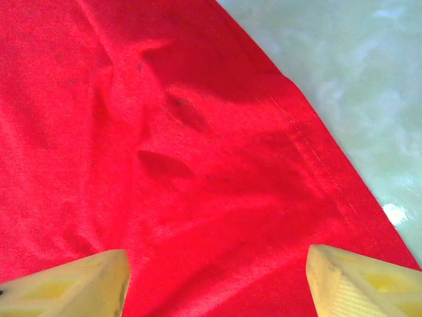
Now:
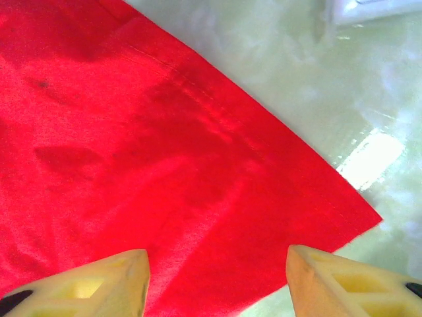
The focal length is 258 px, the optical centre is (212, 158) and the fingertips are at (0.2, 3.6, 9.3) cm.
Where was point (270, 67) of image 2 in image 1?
[377, 148]
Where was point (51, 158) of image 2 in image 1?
[151, 164]
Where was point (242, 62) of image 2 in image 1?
[354, 136]
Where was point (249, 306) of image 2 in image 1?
out of view
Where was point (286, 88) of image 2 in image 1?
[386, 169]
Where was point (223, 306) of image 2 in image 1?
out of view
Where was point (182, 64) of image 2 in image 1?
[302, 122]
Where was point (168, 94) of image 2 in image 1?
[279, 141]
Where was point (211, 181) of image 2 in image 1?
[293, 227]
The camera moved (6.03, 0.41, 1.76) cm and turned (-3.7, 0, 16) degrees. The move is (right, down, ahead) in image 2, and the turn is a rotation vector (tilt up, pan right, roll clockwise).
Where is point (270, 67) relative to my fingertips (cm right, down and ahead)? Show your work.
Match in image 1: (377, 148)
Lens distortion: small
With the camera's turn undone = (377, 148) rotated by (3.7, 0, -16) degrees = (367, 86)
Disparity in x = 367 - 270 = 97 px
Pixels from centre = 367 - 212 = 155 px
Depth = (focal length * move right - pixels from centre * move ahead) / disparity = (258 * 6.03 - 155 * 1.76) / 97 = (1555.74 - 272.8) / 97 = 1282.94 / 97 = 13.2 cm
Right of the camera = (x - centre x) * depth / focal length = (270 - 212) * 13.2 / 258 = 3.0 cm
Down from the camera = (y - centre y) * depth / focal length = (67 - 158) * 13.2 / 258 = -4.7 cm
Offset = (right, down, depth) - fingertips = (3.0, -4.7, 13.2) - (0.2, 3.6, 9.3) = (2.8, -8.3, 3.9) cm
If I closed now, would that point be between the fingertips? no
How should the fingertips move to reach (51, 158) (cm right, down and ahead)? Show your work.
Match in image 1: (151, 164)
Lens distortion: small
With the camera's turn undone = (151, 164) rotated by (3.7, 0, -16) degrees = (153, 164)
Disparity in x = 153 - 51 = 102 px
Pixels from centre = 153 - 212 = -59 px
Depth = (focal length * move right - pixels from centre * move ahead) / disparity = (258 * 6.03 - (-59) * 1.76) / 102 = (1555.74 - (-103.84)) / 102 = 1659.58 / 102 = 16.3 cm
Right of the camera = (x - centre x) * depth / focal length = (51 - 212) * 16.3 / 258 = -10.2 cm
Down from the camera = (y - centre y) * depth / focal length = (158 - 158) * 16.3 / 258 = 0.0 cm
Offset = (right, down, depth) - fingertips = (-10.2, 0.0, 16.3) - (0.2, 3.6, 9.3) = (-10.4, -3.6, 7.0) cm
If I closed now, would that point be between the fingertips? no
